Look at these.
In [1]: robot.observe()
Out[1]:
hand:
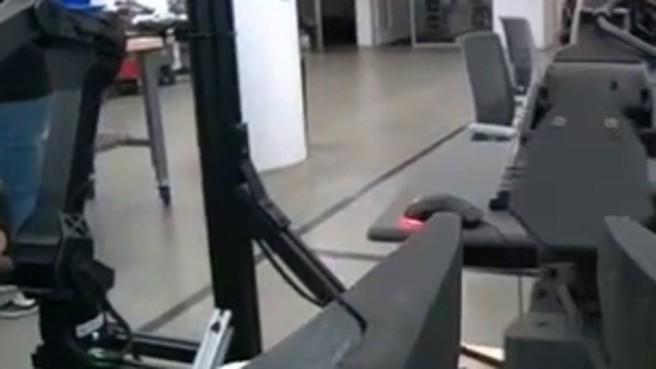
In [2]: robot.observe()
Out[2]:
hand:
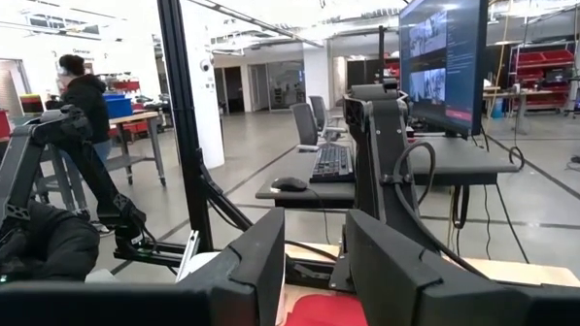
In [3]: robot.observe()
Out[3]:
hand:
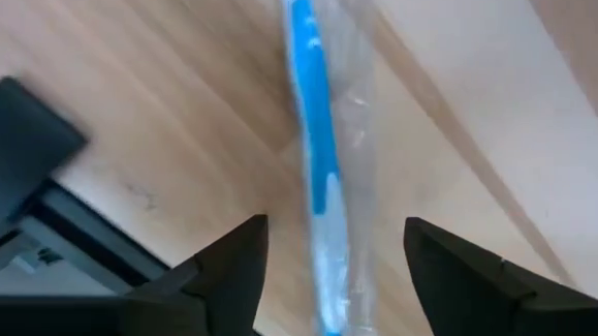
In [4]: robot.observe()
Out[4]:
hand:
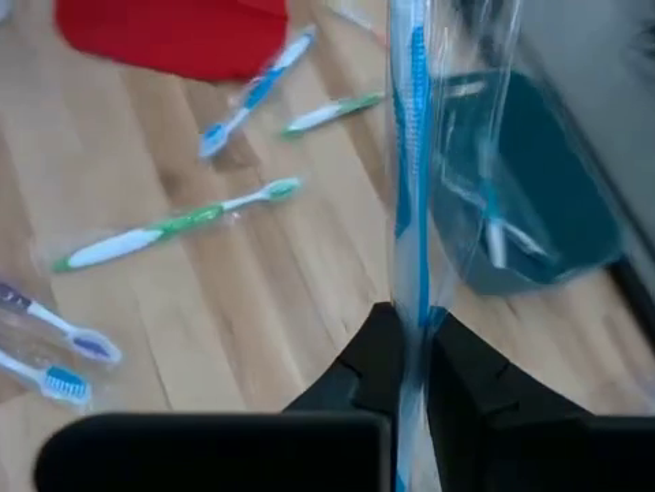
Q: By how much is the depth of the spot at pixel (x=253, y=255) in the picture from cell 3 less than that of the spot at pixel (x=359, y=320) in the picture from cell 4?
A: 0.28 meters
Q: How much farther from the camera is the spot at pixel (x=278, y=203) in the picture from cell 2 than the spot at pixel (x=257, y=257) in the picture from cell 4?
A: 0.69 meters
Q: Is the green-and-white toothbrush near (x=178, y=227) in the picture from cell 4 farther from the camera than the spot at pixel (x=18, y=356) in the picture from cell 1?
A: No
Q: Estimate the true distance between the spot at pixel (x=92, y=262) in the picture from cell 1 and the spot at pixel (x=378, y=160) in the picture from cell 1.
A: 3.78 meters
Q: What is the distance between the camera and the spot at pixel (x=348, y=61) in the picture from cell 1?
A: 5.74 meters
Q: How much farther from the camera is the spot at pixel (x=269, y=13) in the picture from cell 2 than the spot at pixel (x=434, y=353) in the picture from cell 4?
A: 4.81 meters
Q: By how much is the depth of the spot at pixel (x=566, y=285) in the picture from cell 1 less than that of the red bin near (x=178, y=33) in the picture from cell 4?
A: 0.07 meters
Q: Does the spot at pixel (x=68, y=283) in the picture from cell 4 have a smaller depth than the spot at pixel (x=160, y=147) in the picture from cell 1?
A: Yes
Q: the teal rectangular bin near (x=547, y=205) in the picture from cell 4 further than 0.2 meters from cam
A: Yes
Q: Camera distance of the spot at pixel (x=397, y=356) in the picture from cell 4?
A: 0.08 meters
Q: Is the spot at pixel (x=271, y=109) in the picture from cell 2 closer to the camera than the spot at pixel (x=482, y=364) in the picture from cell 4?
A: No
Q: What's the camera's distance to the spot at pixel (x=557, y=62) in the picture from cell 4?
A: 2.00 meters
